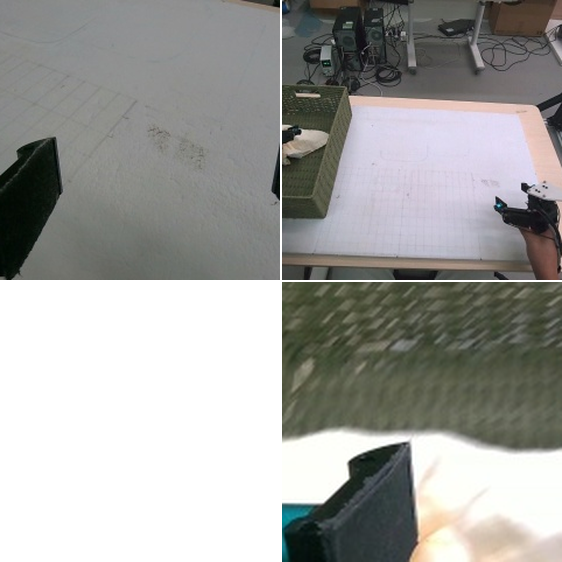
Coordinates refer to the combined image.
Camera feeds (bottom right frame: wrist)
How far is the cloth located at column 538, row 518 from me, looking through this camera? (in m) 0.188 m
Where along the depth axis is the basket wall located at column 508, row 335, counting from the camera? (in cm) 29.0 cm
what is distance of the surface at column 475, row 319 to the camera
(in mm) 283 mm
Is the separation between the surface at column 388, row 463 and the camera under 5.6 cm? no
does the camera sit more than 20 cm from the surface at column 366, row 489 no
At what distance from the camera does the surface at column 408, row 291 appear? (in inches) 10.7 in
